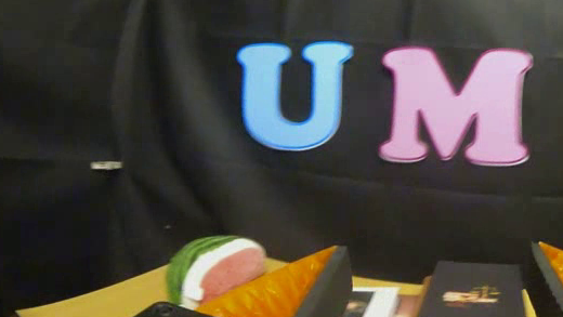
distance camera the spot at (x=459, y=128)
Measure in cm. 74.8
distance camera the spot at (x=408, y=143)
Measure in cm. 81.2
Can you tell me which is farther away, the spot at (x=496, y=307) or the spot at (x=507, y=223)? spot at (x=507, y=223)
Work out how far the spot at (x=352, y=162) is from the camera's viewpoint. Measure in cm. 88.7
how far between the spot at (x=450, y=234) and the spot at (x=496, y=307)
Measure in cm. 38.9
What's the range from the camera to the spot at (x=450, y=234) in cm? 79.7
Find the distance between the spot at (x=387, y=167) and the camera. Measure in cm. 84.7
